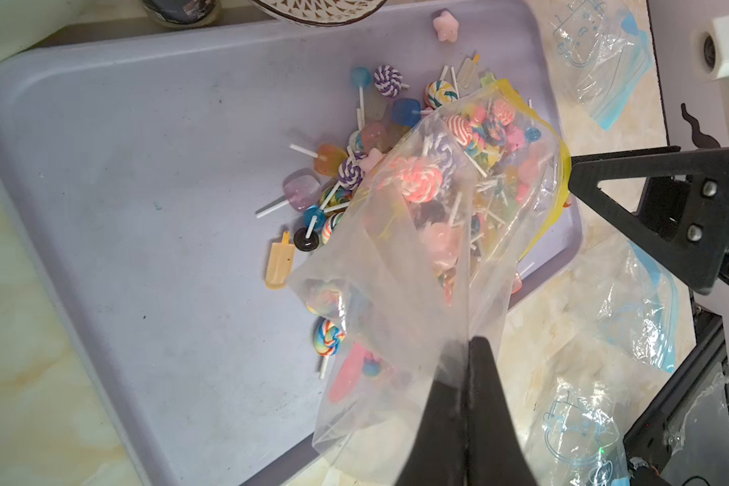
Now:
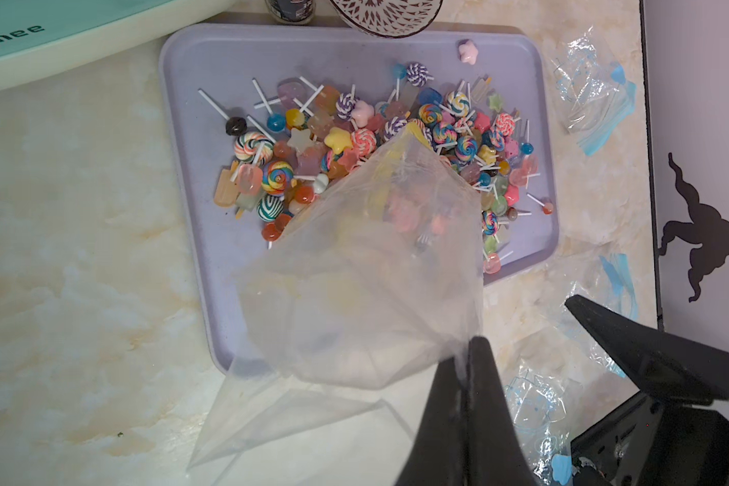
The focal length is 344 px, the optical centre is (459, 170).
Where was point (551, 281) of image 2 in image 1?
[578, 280]
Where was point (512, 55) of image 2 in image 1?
[501, 21]
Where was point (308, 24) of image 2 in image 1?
[214, 24]
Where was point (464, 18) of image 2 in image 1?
out of view
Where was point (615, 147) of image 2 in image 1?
[629, 111]
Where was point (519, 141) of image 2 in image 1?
[524, 127]
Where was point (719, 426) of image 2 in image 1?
moved
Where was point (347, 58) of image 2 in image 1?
[283, 62]
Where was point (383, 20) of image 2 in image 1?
[324, 1]
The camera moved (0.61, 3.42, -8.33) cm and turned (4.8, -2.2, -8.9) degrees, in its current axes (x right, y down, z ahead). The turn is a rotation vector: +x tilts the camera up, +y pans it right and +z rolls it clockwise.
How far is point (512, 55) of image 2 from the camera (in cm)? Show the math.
Match in image 1: (501, 21)
Lens distortion: small, but non-square pixels can throw off triangulation
Depth by eye ≈ 43.4 cm
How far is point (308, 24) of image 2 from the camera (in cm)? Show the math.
Match in image 1: (214, 24)
Lens distortion: small, but non-square pixels can throw off triangulation
Depth by eye ≈ 31.3 cm
